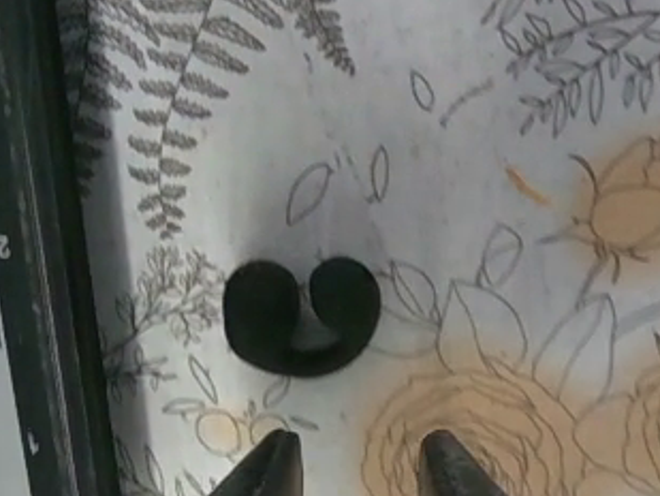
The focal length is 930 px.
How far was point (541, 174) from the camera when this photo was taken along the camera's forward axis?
149 mm

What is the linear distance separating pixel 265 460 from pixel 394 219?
51 mm

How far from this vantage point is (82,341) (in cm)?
16.2

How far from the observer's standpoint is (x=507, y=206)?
0.152 metres

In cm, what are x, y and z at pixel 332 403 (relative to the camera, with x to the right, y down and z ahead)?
(0.0, 2.8, 16.7)

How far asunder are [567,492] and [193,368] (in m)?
0.072

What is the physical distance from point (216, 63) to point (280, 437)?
65 mm

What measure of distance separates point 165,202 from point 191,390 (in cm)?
3.6

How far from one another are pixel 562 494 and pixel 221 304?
70 millimetres

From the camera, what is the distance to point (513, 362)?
156 millimetres

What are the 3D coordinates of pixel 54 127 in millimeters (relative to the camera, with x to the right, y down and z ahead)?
(-45, -19, 155)

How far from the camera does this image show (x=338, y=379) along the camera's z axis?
0.544ft

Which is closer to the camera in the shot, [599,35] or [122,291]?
[599,35]

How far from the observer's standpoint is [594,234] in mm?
148

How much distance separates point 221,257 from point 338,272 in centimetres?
2.5

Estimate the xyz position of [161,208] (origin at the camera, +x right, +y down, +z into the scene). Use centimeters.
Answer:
(-3.0, -0.7, 17.0)

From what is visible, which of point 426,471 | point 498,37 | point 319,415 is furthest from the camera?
point 319,415

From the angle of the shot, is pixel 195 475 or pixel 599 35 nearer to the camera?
pixel 599 35

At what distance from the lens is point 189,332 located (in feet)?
0.568

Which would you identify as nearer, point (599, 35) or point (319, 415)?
point (599, 35)

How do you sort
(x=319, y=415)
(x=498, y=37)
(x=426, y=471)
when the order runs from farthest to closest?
(x=319, y=415) → (x=498, y=37) → (x=426, y=471)

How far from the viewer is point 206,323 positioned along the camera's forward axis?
172mm

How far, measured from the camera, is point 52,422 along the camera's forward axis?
6.32 inches
